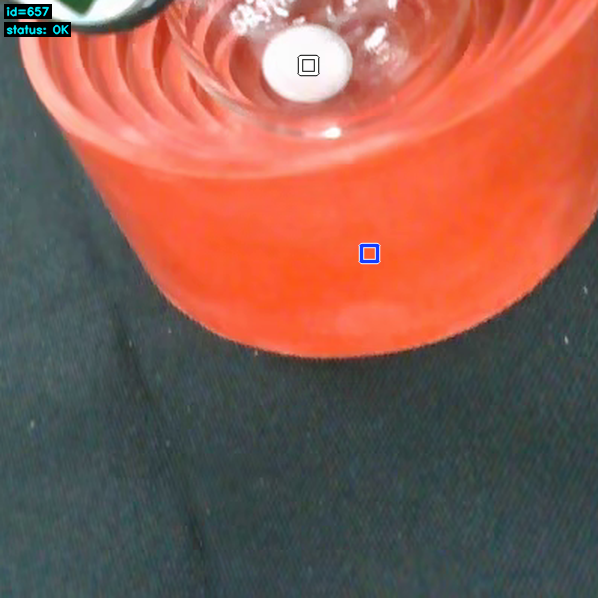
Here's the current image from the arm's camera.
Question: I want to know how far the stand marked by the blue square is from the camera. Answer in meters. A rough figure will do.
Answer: 0.13 m.

